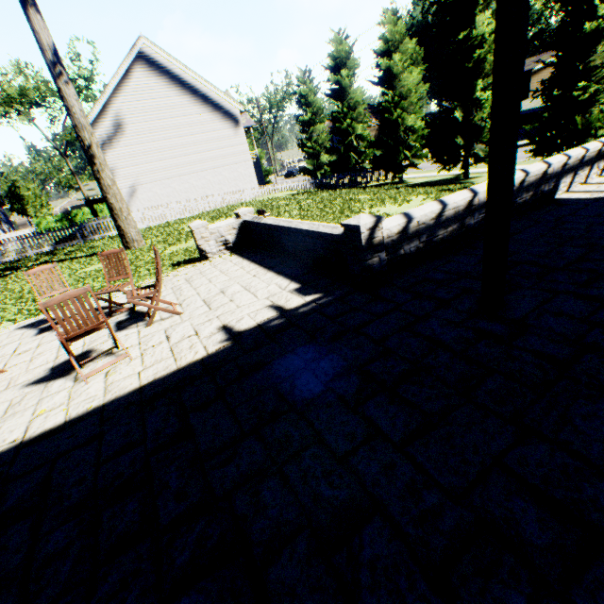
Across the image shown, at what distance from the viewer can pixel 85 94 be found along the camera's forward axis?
3291 centimetres

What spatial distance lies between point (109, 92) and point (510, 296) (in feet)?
77.1

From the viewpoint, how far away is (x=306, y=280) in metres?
5.33

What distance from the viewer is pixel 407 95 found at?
21188 millimetres

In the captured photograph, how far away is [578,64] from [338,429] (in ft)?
62.5

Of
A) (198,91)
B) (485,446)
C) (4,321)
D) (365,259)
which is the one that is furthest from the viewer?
(198,91)

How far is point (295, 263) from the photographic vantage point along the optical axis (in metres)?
6.32

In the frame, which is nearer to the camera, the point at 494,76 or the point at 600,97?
the point at 494,76

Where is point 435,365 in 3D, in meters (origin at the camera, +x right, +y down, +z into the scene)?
(1.23, 0.58, 2.77)

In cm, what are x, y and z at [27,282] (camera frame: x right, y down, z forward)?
(-984, -69, 1084)

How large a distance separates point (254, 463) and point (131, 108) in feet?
78.3

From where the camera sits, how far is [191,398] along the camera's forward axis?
308 centimetres

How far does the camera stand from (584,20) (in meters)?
13.0

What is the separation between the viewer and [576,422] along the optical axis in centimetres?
202

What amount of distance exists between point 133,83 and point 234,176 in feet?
26.0

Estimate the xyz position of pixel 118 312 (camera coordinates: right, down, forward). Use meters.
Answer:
(-3.58, 0.21, 5.89)

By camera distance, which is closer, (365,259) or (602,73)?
(365,259)

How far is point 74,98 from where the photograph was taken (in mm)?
10664

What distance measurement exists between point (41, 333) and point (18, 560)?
16.4ft

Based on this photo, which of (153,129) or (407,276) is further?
(153,129)

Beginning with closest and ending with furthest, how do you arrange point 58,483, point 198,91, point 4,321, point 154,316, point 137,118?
point 58,483 < point 154,316 < point 4,321 < point 137,118 < point 198,91

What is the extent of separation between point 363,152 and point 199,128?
44.3 feet

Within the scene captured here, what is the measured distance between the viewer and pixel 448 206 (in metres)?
4.94
